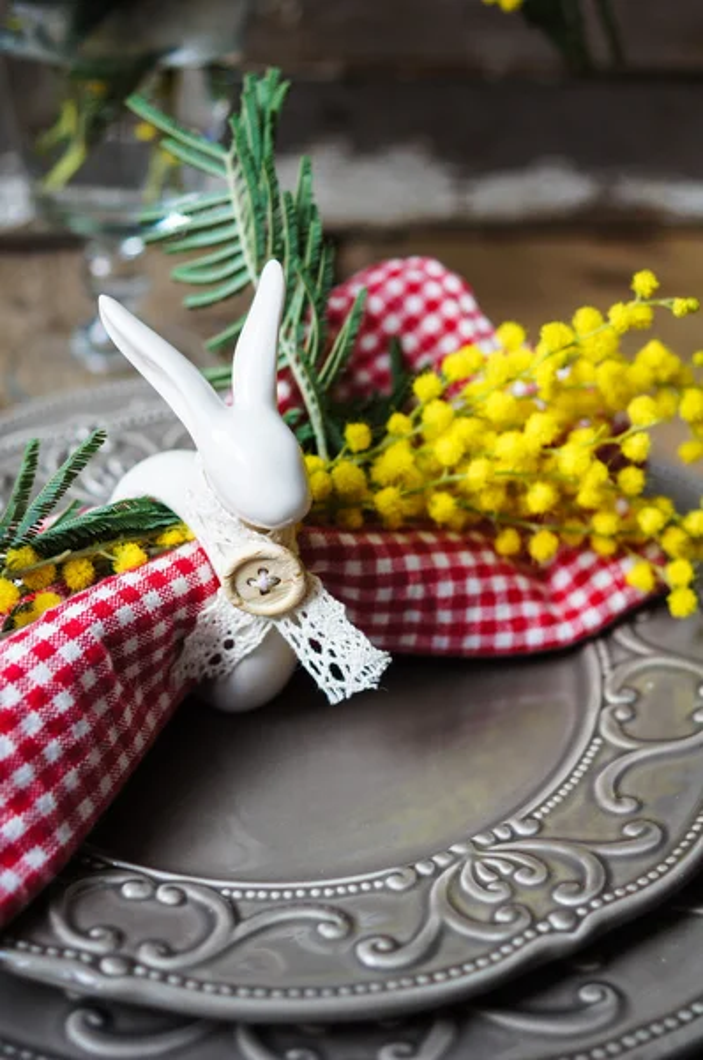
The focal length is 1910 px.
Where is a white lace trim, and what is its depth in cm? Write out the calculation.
Location: (297, 626)
Edges: (184, 514), (362, 689)
Span in the image = sqrt((362 - 184)**2 + (689 - 514)**2) = 250 px
Actual span ~ 5.4 cm
Distance from the camera = focal length * actual span / span in the image = 1910 * 5.4 / 250 = 41.3 cm
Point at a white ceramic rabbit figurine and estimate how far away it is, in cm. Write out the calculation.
Location: (226, 453)
Edges: (265, 700), (269, 262)
Span in the image = sqrt((269 - 265)**2 + (700 - 262)**2) = 438 px
Actual span ~ 8.9 cm
Distance from the camera = focal length * actual span / span in the image = 1910 * 8.9 / 438 = 38.8 cm
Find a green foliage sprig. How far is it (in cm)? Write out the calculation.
Location: (258, 239)
Edges: (142, 98), (336, 447)
Span in the image = sqrt((336 - 142)**2 + (447 - 98)**2) = 399 px
Actual span ~ 9.8 cm
Distance from the camera = focal length * actual span / span in the image = 1910 * 9.8 / 399 = 46.9 cm
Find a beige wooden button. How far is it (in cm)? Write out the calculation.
Location: (265, 580)
Edges: (225, 580), (306, 582)
Span in the image = sqrt((306 - 225)**2 + (582 - 580)**2) = 81 px
Actual span ~ 1.7 cm
Distance from the camera = focal length * actual span / span in the image = 1910 * 1.7 / 81 = 40.1 cm
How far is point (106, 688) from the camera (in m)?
0.39
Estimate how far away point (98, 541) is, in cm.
41.6
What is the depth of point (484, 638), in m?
0.45
